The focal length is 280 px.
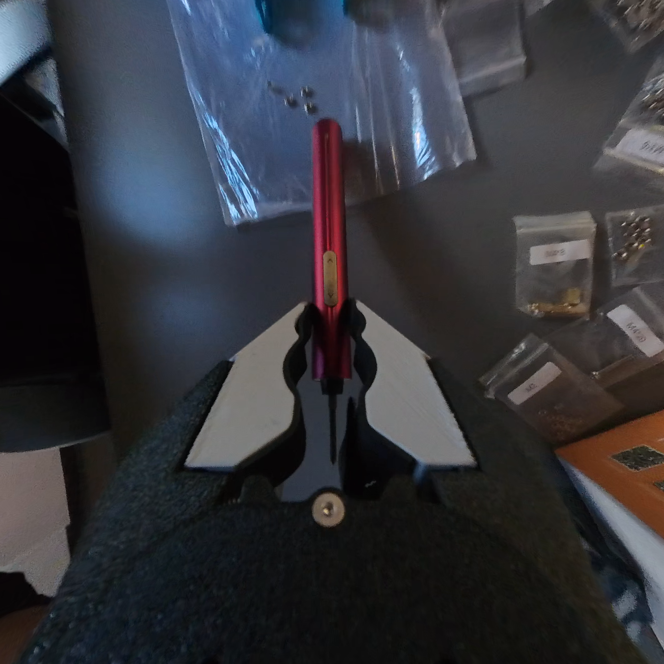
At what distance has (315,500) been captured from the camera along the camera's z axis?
0.054m

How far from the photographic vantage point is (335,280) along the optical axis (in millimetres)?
144

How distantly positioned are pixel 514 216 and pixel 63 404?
51.8cm

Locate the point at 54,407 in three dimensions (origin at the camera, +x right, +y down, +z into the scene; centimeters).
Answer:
(-36.0, 9.8, 36.1)

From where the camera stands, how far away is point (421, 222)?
178 mm

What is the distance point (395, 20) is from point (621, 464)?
28.1cm

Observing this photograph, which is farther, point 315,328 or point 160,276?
point 160,276

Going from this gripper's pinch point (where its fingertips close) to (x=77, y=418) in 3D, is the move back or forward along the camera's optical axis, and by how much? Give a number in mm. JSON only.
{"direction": "forward", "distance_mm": 205}

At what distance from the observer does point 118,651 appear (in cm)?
3.7

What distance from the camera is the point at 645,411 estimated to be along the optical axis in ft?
0.506

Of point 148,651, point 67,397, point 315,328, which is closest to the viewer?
point 148,651

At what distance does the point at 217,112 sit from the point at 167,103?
46 millimetres

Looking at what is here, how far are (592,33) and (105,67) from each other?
0.342m

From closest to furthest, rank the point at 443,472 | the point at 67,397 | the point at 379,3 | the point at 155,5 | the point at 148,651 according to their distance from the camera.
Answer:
the point at 148,651, the point at 443,472, the point at 379,3, the point at 155,5, the point at 67,397

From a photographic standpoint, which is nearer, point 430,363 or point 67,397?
point 430,363

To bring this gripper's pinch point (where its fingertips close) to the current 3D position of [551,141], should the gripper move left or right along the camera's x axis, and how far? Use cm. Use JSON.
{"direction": "right", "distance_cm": 12.6}

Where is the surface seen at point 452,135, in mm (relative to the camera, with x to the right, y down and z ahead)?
(74, -121, 171)

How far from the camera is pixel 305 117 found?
0.192 m

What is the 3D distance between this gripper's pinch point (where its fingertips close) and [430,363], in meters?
0.073

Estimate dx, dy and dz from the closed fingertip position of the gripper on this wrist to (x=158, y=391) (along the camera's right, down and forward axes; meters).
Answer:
(-0.143, 0.064, 0.078)

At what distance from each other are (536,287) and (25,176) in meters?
0.499

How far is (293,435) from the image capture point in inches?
2.78

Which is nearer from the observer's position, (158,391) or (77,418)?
(158,391)

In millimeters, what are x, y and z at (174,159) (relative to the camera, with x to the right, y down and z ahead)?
(-123, -135, 218)

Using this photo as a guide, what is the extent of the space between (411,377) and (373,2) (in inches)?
9.61

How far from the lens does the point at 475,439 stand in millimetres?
68

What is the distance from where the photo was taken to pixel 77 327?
33.8cm
